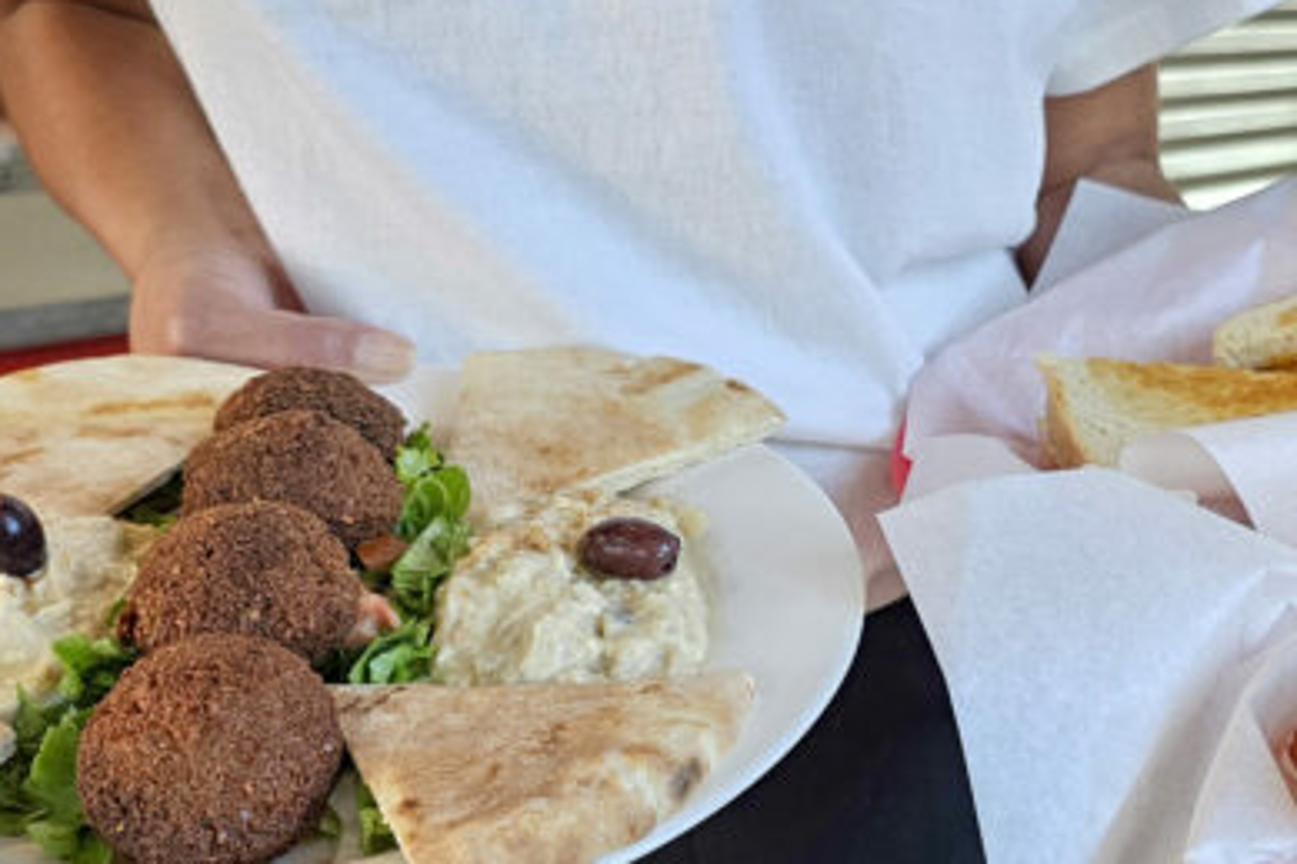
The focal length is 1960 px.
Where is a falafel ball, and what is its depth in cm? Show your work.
Location: (208, 755)
Edges: (88, 822), (328, 695)
Apparent size = √((328 - 88)² + (822 - 695)²) = 272 px
Real size ≈ 5.7 cm
Depth = focal length · real size / apparent size = 1960 · 5.7 / 272 = 41.1 cm
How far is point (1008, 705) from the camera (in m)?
0.445
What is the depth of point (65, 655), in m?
0.466
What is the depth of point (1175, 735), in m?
0.454
